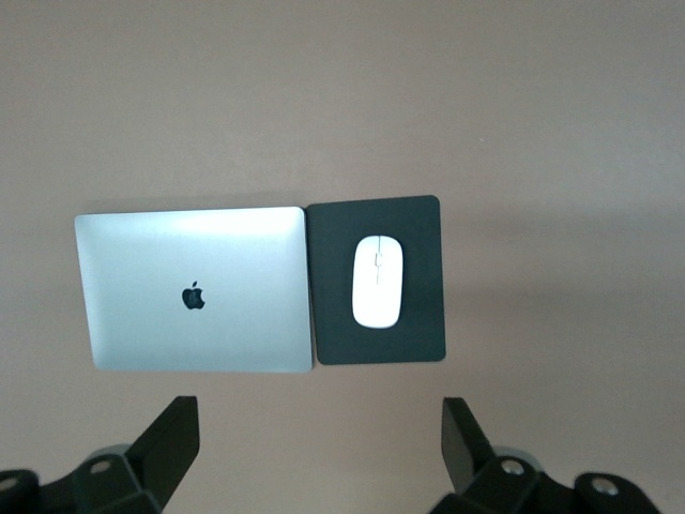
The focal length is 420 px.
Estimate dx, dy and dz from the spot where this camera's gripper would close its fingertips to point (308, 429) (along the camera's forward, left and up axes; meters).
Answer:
(0.391, 0.040, -0.164)

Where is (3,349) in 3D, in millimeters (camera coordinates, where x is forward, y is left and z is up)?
(580, 482, -124)

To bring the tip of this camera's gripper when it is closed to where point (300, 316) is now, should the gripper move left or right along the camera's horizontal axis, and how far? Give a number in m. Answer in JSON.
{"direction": "left", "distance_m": 0.047}

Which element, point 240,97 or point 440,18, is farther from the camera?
point 240,97

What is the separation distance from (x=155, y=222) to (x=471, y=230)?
1.286ft

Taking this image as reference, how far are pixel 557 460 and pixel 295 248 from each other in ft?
1.416

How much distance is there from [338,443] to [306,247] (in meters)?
0.268

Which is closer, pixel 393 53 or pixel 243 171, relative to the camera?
pixel 393 53

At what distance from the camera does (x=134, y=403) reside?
0.574m

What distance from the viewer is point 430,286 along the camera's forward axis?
0.511 m

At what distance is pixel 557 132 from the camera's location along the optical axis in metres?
0.471

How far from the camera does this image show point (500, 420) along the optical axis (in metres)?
0.530

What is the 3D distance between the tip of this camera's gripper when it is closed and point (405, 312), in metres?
0.364

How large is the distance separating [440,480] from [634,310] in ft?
1.068

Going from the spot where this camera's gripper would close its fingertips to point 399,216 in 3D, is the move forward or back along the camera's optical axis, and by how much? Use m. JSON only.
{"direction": "forward", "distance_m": 0.337}

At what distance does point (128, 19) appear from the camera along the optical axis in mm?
497

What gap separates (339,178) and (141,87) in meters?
0.270

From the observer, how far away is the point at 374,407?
54.3cm

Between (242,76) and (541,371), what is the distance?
514mm

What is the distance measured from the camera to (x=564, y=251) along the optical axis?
1.609ft

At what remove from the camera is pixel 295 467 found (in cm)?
56.6

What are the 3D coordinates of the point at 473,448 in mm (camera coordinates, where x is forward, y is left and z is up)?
(116, -36, -53)

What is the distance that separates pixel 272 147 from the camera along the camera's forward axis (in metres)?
0.503

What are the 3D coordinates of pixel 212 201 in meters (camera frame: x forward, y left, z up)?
(0.520, 0.168, 0.075)

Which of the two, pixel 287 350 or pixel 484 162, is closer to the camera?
pixel 484 162
